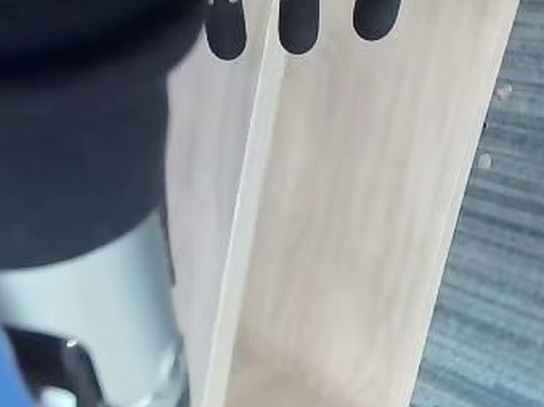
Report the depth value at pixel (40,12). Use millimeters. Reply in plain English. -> The depth at pixel (40,12) is 43mm.
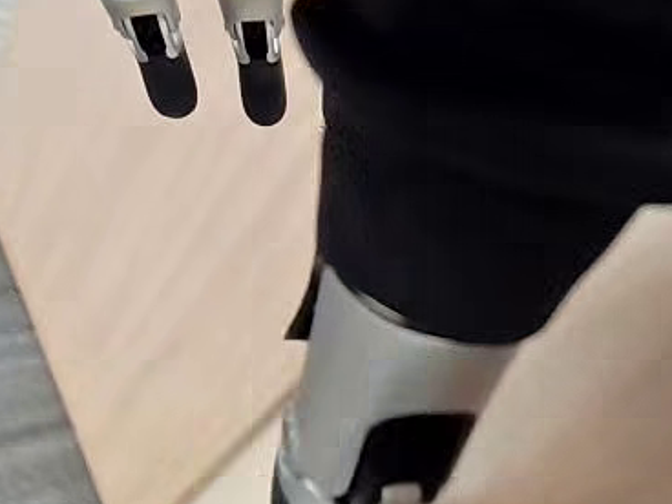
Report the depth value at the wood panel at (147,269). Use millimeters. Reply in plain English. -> The depth at the wood panel at (147,269) is 729mm.
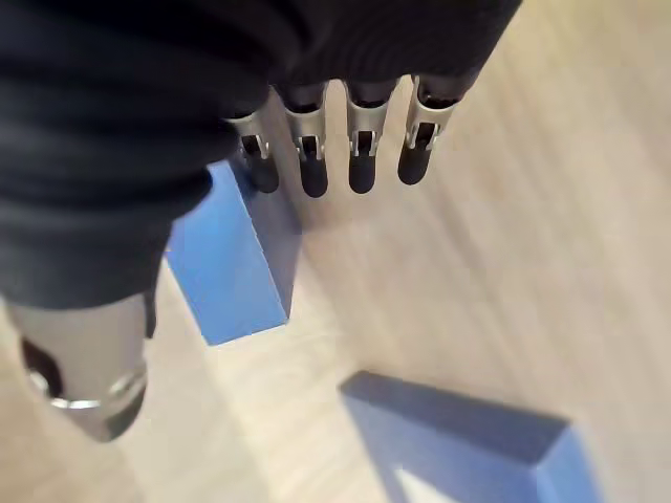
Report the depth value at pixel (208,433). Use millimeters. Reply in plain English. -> The depth at pixel (208,433) is 293mm.
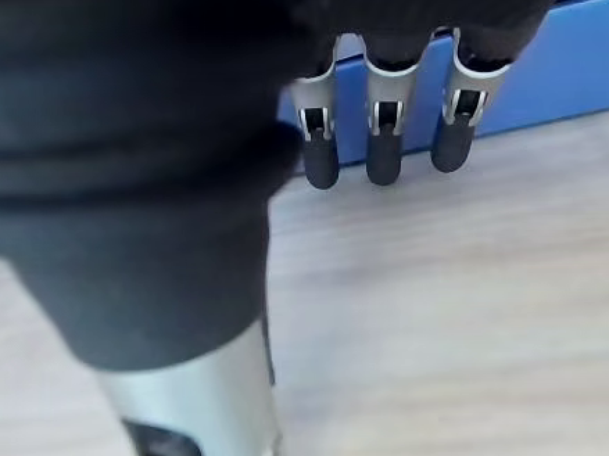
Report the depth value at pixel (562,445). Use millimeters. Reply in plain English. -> The depth at pixel (562,445) is 72mm.
